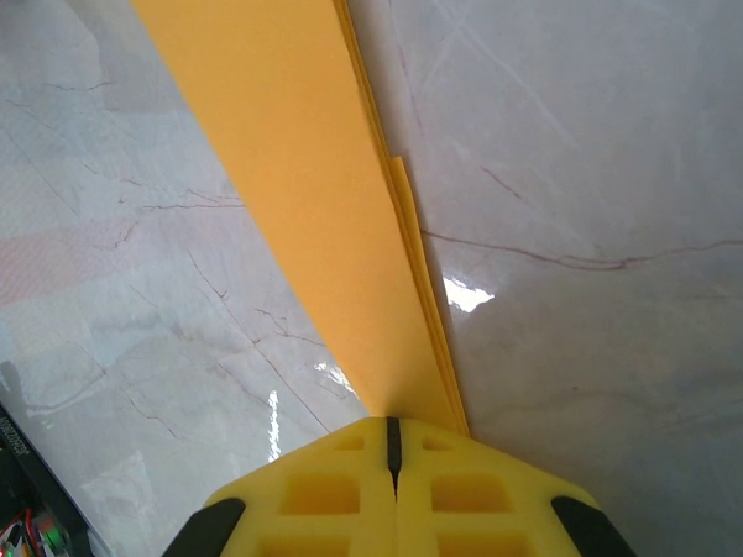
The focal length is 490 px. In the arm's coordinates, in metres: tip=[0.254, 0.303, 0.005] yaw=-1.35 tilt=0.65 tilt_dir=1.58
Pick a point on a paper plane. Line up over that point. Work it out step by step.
Paper plane: pixel (310, 187)
Where the gripper would land: (404, 439)
Offset right in the image ~ -0.017 m
Offset up in the image ~ 0.049 m
Image right, in the arm's axes = (cos(yaw), sin(yaw)) = (cos(-1.35), sin(-1.35)) = (0.219, -0.976)
Image up, in the arm's axes = (-sin(yaw), cos(yaw)) = (0.976, 0.219)
Move = offset right * image right + offset up * image up = -0.017 * (0.219, -0.976) + 0.049 * (0.976, 0.219) = (0.044, 0.027) m
New position = tip + move = (0.254, 0.303) + (0.044, 0.027) = (0.298, 0.330) m
Length of the move = sqrt(0.044**2 + 0.027**2) = 0.052 m
Lined up to begin with (within 0.02 m)? 0.052 >= 0.02, so no
